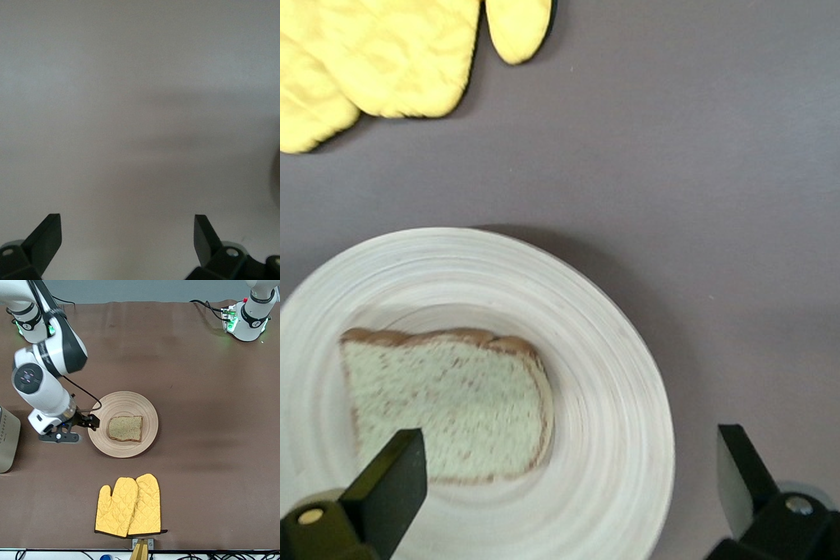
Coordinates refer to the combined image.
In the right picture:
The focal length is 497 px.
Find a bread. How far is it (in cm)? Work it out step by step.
Pixel: (441, 401)
Endpoints: (349, 407), (553, 404)
Apparent span = sqrt((553 - 349)^2 + (407 - 404)^2) = 204 px
Real span ≈ 14.7 cm
Distance = focal length * real span / apparent span = 497 * 14.7 / 204 = 35.8 cm
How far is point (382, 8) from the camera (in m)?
0.32
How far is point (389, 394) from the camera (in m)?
0.35
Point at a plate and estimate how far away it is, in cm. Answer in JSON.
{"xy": [606, 369], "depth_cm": 32.9}
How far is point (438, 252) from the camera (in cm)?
32.6
